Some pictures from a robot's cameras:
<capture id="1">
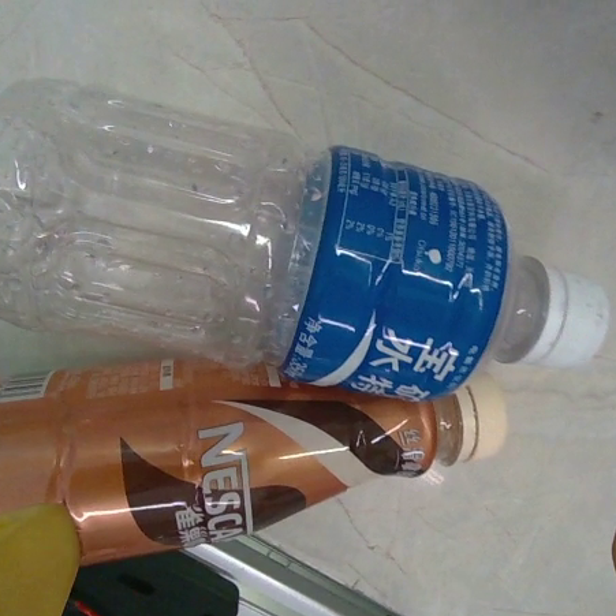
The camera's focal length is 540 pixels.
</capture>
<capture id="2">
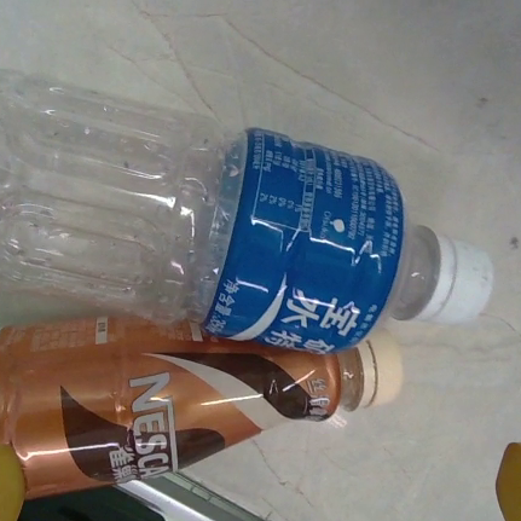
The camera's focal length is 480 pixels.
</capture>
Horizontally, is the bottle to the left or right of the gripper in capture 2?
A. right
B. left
B. left
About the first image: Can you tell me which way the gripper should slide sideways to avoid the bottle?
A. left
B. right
B. right
